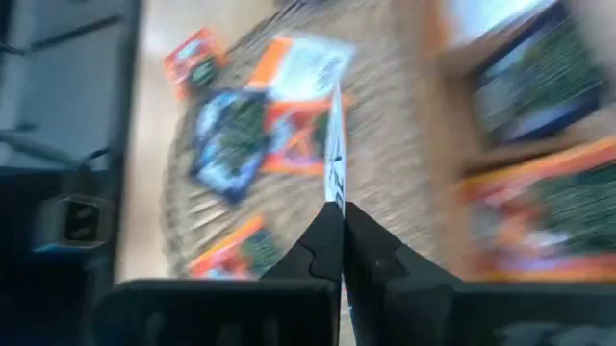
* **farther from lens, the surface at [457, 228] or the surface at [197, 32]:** surface at [197, 32]
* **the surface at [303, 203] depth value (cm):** 25.6
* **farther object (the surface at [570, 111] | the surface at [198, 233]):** surface at [198, 233]
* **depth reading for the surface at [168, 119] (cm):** 32.5
